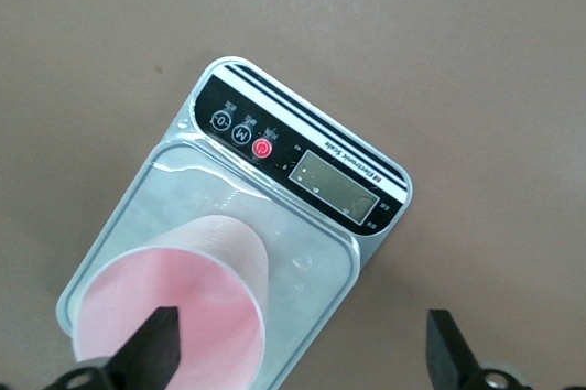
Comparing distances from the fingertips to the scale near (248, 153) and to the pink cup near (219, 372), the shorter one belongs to the pink cup.
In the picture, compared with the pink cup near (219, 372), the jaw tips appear higher.
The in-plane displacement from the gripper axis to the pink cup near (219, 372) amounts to 4.3 cm left and 4.4 cm down.
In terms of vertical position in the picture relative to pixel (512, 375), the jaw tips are further up.
